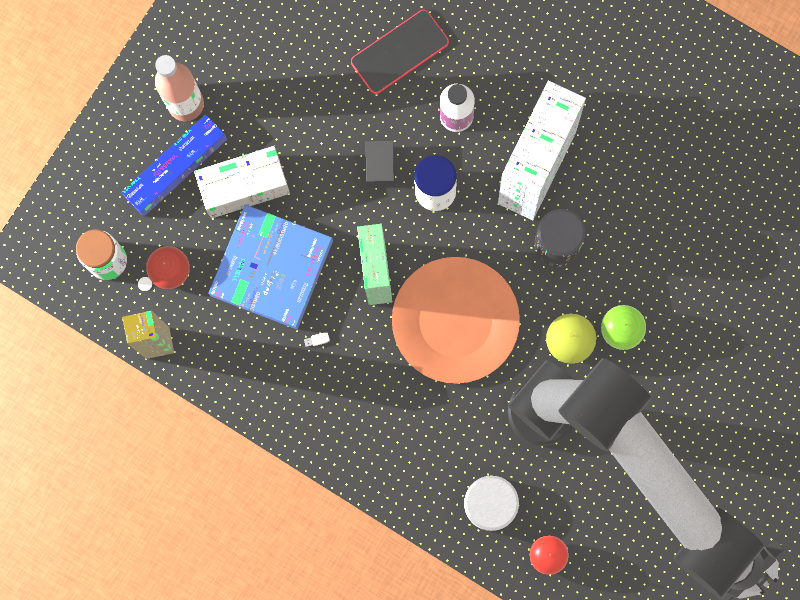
(1) What's the distance between the can at [491, 503] and the box at [242, 182]?
Solution: The vector from the can at [491, 503] to the box at [242, 182] has a length of 0.64 metres.
(2) How far is the box at [242, 182] from me, looking through this camera?
Solution: The camera's distance to the box at [242, 182] comes out to 3.00 metres.
(3) Find the distance between the can at [491, 503] and the camera.
Solution: The can at [491, 503] appears at a camera distance of 2.95 metres.
(4) what is distance of the bottle at [456, 107] to the camera
Solution: The range from the camera to the bottle at [456, 107] is 2.97 metres.
(5) Seen from the camera, which is farther off, the spot at [549, 415] or the spot at [507, 116]?
Solution: Measured from the camera, the farther of the spot at [549, 415] and the spot at [507, 116] is the spot at [507, 116].
(6) What is the direct line distance between the spot at [325, 37] and the bottle at [456, 107]?
Solution: Taking depth into account, the spot at [325, 37] and the bottle at [456, 107] are 0.29 metres apart.
